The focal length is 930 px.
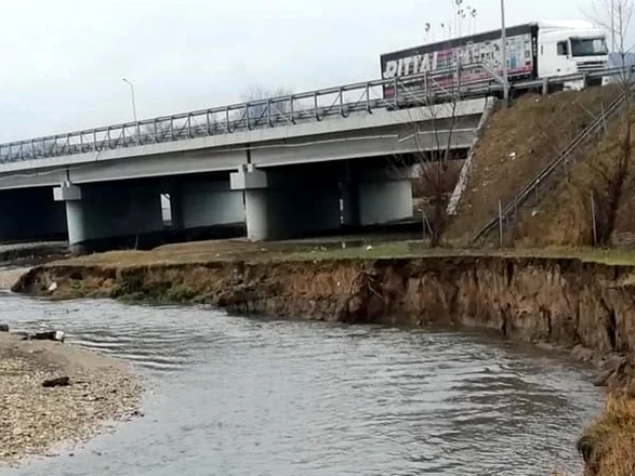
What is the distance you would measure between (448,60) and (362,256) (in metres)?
28.7

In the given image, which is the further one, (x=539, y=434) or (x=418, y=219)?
(x=418, y=219)

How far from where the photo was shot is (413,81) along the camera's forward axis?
52016mm

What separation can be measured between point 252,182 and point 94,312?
2202cm

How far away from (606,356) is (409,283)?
1034cm

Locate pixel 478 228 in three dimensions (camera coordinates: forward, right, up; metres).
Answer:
(37.92, 6.60, 0.38)

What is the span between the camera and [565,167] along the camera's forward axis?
124ft

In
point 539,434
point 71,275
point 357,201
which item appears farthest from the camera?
point 357,201

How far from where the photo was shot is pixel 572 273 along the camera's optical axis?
87.5 feet

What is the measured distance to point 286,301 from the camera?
35.9m

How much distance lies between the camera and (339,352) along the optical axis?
88.7 ft

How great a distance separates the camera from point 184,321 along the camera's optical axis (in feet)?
116

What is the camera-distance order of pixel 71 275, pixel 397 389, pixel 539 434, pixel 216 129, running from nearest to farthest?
pixel 539 434, pixel 397 389, pixel 71 275, pixel 216 129

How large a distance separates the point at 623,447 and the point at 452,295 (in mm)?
20497

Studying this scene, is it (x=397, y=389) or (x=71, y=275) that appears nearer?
(x=397, y=389)

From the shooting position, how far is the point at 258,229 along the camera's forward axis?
60.7m

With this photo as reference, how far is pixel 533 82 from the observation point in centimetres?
4589

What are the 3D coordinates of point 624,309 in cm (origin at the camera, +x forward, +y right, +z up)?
(2294, 764, -179)

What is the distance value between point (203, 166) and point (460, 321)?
127 ft

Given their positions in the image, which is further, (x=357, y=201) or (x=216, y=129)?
(x=357, y=201)

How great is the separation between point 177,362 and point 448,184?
57.9 feet

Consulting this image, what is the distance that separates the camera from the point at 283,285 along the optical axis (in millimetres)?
36664

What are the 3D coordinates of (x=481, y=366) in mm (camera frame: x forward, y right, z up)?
(23552, 4181, -3260)
